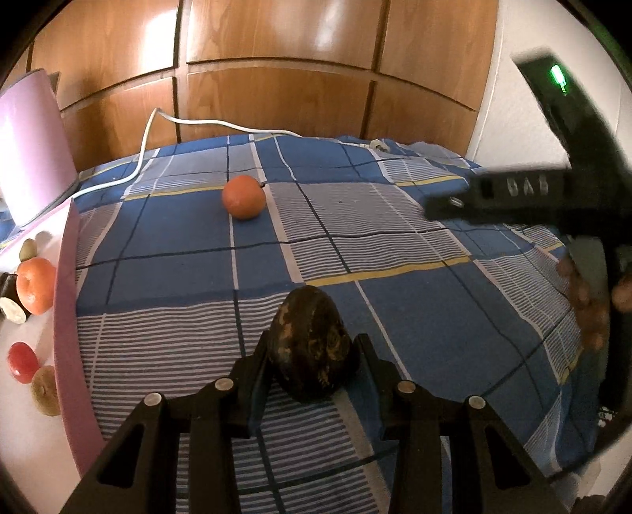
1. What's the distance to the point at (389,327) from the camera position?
13.8 centimetres
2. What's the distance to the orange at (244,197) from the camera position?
18.3 centimetres
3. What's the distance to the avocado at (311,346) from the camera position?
8.9 centimetres
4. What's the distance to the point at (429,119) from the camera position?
47.8 centimetres
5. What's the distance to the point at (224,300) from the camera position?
13.9 centimetres
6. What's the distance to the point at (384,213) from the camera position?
24.2 centimetres
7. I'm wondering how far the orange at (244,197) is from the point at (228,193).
1.5 centimetres
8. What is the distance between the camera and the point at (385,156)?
32.4 centimetres
